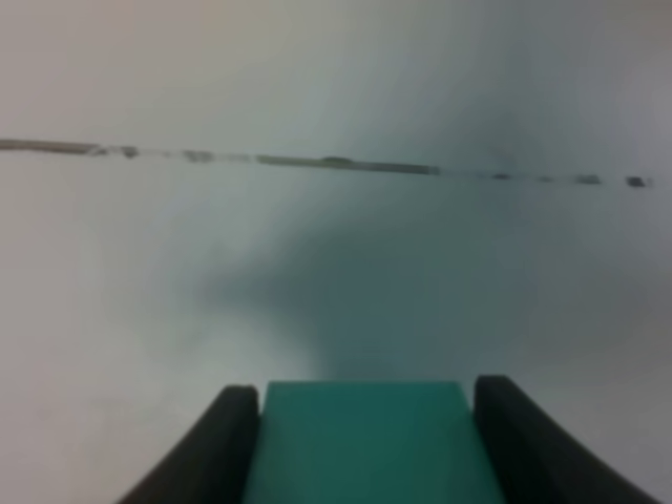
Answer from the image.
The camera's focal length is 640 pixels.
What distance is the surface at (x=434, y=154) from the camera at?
16 centimeters

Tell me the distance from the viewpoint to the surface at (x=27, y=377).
18 centimeters

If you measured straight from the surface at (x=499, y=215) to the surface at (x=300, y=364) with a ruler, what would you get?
7 centimeters

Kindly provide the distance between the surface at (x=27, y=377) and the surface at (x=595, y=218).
16 centimeters

